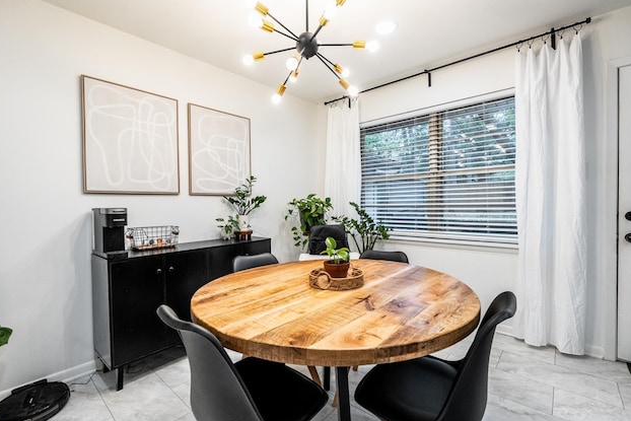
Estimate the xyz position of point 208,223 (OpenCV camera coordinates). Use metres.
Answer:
(-1.08, 0.13, 2.95)

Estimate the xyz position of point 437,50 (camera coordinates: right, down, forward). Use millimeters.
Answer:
(1169, -1530, 2751)

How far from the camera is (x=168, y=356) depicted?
2.46 metres

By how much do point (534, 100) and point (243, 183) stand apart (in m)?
2.82

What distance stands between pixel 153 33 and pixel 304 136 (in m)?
2.03

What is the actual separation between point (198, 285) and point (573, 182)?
10.2 feet

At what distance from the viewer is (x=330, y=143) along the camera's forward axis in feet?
12.9

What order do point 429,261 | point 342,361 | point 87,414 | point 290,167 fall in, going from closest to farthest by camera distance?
point 342,361 → point 87,414 → point 429,261 → point 290,167

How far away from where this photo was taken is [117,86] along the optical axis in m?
2.32

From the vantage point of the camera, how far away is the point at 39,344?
2010 millimetres

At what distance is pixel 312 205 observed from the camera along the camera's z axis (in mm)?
3619

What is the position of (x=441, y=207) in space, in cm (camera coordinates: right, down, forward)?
(138, -3, 315)

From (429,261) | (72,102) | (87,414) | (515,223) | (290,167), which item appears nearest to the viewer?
(87,414)

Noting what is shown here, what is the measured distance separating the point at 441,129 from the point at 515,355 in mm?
2215

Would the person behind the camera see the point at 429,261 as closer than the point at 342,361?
No

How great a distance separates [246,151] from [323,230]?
4.09 feet

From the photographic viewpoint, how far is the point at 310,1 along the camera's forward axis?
2.04 metres

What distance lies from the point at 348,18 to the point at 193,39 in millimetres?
1344

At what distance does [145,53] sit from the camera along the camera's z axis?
99.1 inches

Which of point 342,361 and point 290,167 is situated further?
point 290,167

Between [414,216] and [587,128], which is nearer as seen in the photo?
[587,128]

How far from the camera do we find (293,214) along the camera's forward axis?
3.81 metres

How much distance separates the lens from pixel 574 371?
210cm
